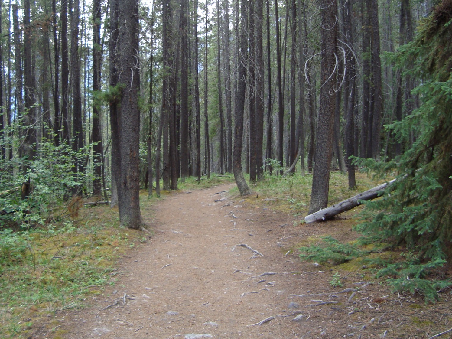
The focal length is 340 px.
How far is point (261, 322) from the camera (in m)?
4.391
